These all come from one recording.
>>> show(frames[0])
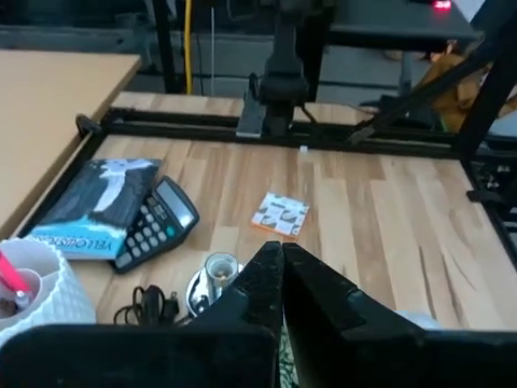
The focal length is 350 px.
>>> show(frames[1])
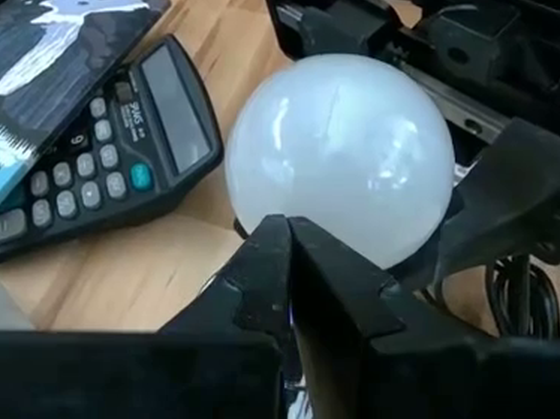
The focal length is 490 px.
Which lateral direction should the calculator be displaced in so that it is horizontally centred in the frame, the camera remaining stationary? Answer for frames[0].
right

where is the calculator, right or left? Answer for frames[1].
left

